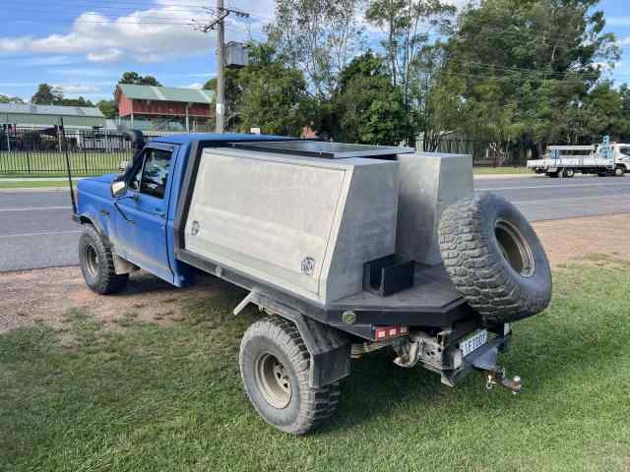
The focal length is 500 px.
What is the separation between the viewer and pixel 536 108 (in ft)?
138

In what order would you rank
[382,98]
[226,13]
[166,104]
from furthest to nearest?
[166,104] → [382,98] → [226,13]

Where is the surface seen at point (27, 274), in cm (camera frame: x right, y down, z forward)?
(-399, 54, 688)

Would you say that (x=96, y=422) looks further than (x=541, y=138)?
No

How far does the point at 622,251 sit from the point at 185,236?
8.37m

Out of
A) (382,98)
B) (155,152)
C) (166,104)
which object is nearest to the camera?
(155,152)

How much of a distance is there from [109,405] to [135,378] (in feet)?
1.44

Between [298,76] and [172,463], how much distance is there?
2676 cm

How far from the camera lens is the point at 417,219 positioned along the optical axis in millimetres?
3691

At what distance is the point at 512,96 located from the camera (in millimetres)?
43594

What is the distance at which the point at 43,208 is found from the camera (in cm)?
1266

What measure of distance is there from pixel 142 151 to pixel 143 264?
1.16m

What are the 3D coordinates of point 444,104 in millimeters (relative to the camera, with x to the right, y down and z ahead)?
(8432, -8560, 32281)

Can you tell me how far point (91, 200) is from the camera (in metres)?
5.88

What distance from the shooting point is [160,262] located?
15.2ft

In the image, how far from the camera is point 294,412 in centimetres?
327

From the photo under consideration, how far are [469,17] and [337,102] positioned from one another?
22.5m

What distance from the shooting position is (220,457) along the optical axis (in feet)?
10.1

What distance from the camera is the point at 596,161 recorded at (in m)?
31.1

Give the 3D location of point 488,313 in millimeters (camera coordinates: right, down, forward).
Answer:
(1068, 475, 3047)

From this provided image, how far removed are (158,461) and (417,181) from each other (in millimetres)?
2568

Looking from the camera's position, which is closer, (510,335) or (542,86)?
(510,335)
